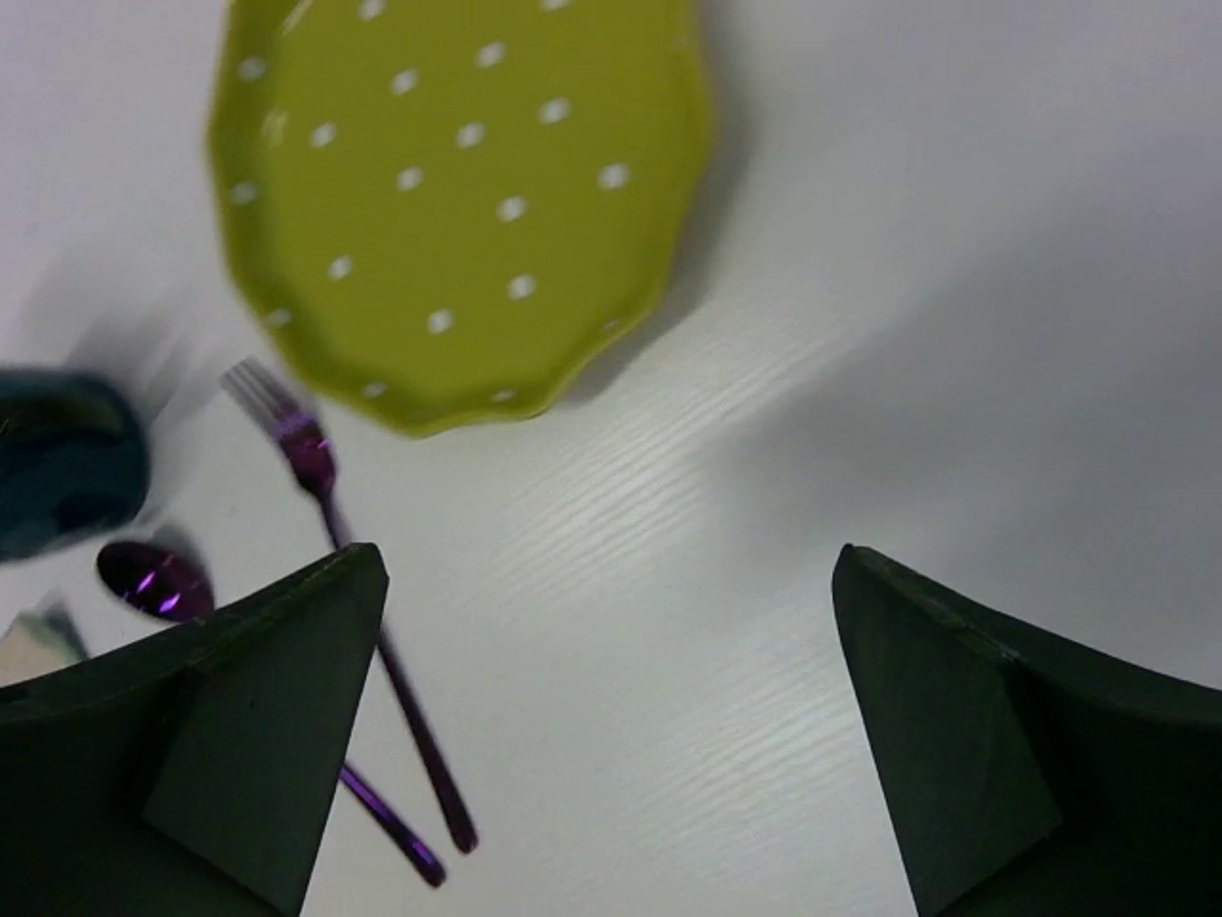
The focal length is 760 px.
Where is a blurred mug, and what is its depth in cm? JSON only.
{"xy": [67, 459], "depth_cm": 31.6}
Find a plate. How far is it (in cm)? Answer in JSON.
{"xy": [459, 191], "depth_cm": 25.7}
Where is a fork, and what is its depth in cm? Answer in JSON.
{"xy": [325, 497], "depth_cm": 30.7}
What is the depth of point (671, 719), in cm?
25.9
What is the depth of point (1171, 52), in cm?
18.6
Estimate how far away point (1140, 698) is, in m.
0.070
